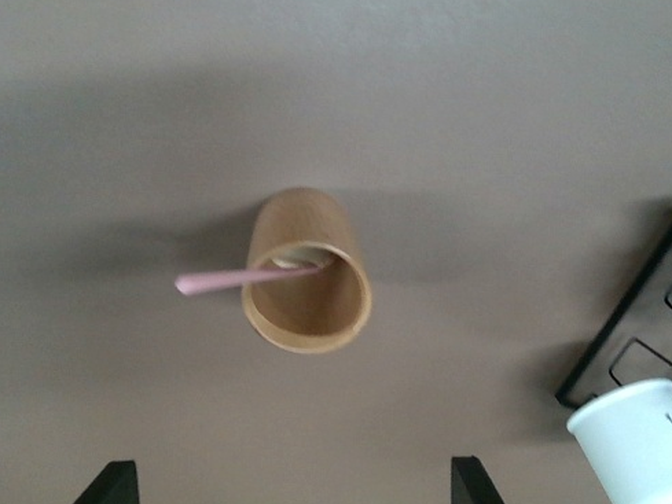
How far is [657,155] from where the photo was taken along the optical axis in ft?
1.470

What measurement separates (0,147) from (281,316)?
0.251m

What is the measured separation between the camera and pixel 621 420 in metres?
0.411

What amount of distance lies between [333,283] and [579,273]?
237mm

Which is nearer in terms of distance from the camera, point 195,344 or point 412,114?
point 412,114

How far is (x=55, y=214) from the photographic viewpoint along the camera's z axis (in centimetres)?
42.7

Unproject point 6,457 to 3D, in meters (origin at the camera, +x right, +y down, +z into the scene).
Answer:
(-0.330, 0.206, 0.517)

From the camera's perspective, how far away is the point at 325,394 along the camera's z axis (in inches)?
20.33

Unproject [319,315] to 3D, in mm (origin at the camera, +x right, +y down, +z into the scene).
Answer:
(-12, 46, 386)

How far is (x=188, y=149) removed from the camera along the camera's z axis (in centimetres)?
41.6

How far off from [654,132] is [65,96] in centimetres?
46.5

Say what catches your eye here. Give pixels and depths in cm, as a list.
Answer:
- chopstick (231, 279): 28.5 cm

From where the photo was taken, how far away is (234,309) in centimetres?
47.3

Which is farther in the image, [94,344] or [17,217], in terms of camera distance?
[94,344]

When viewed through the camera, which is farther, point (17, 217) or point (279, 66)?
point (17, 217)

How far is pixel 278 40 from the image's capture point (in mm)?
391

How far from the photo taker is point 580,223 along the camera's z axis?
46.6 cm

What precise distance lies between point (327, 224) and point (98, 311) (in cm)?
23.7
